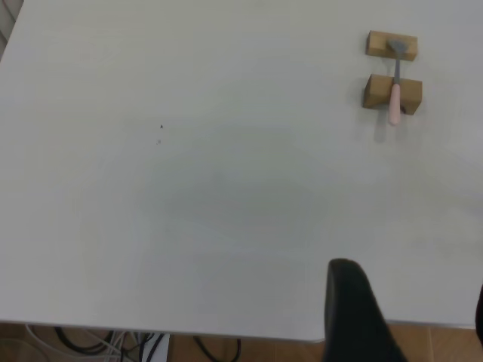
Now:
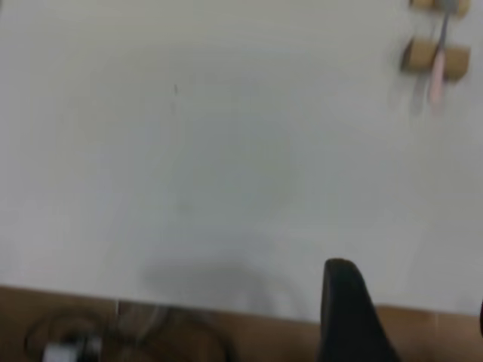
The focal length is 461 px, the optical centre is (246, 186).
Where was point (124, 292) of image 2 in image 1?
[108, 318]
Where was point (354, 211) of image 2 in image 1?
[334, 226]
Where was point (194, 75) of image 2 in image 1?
[177, 116]
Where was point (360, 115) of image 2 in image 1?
[331, 143]
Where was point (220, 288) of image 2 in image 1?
[207, 307]
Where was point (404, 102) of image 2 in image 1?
[370, 130]
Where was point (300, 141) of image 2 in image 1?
[278, 166]
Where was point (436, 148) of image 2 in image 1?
[404, 167]
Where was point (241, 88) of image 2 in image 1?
[221, 124]
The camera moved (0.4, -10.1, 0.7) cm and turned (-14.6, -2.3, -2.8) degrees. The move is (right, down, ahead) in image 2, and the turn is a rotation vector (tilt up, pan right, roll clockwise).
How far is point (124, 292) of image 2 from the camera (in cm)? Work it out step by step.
Same point in image 1: (108, 318)
Lens distortion: small
Without the rotation = (108, 318) rotated by (14.6, 2.3, 2.8) degrees = (129, 190)
Disparity in y = 190 - 292 = -102 px
Pixels from centre = 190 - 186 = 4 px
Depth = (focal length * move down - pixels from centre * move ahead) / disparity = (461 * (-10.1) - 4 * 0.7) / (-102) = (-4656.1 - 2.8) / (-102) = -4658.9 / (-102) = 45.7 cm
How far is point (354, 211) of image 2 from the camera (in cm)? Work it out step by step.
Same point in image 1: (334, 226)
Lens distortion: small
Without the rotation = (334, 226) rotated by (14.6, 2.3, 2.8) degrees = (355, 112)
Disparity in y = 112 - 211 = -99 px
Pixels from centre = 112 - 186 = -74 px
Depth = (focal length * move down - pixels from centre * move ahead) / disparity = (461 * (-10.1) - (-74) * 0.7) / (-99) = (-4656.1 - (-51.8)) / (-99) = -4604.3 / (-99) = 46.5 cm
